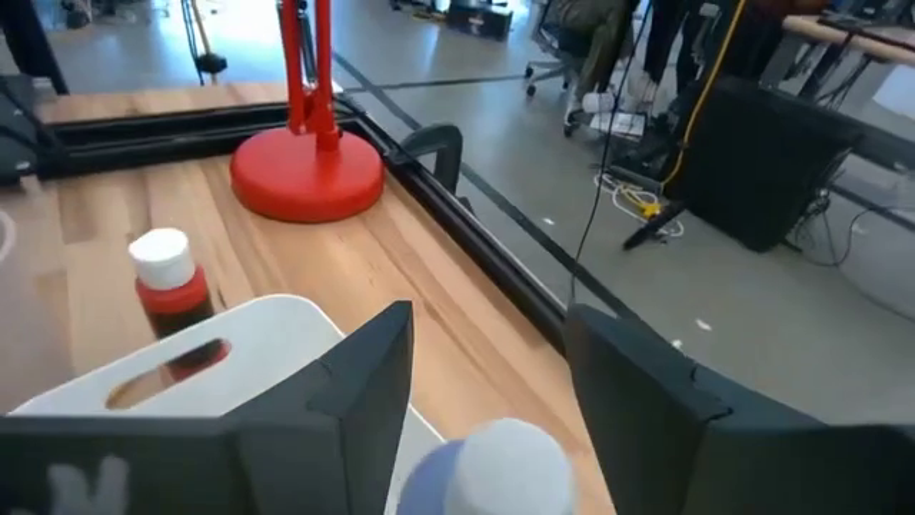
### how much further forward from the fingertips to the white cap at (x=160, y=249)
Something like 12.6 centimetres.

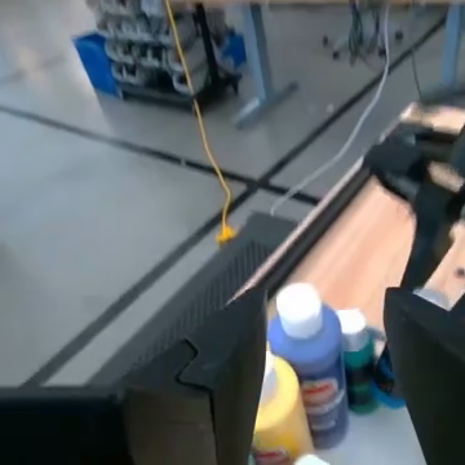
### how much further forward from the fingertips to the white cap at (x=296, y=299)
Something like 13.5 centimetres.

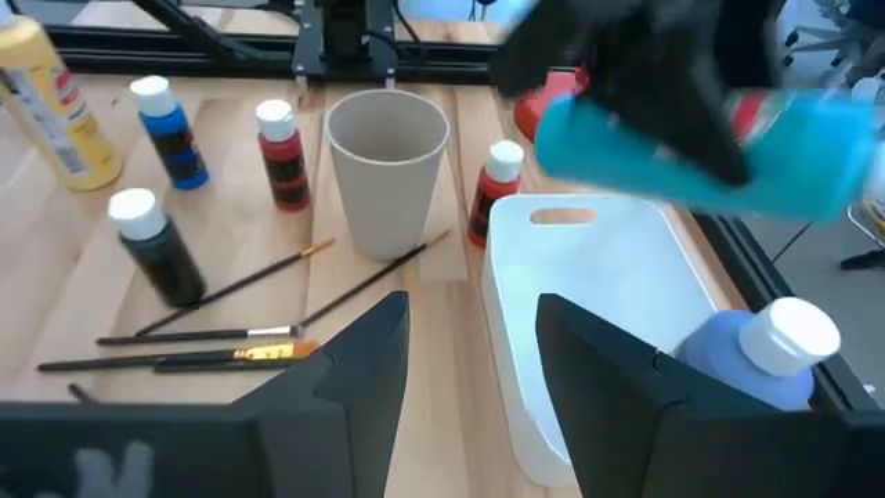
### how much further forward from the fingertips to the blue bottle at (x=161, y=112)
Something like 28.3 centimetres.

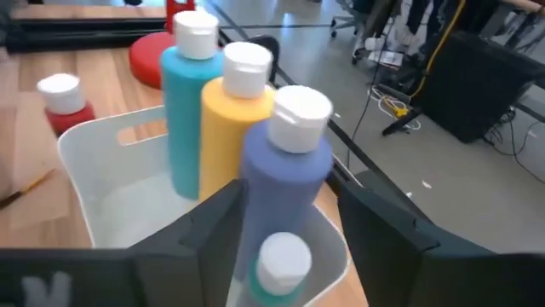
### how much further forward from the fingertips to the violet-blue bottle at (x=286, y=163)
Something like 3.1 centimetres.

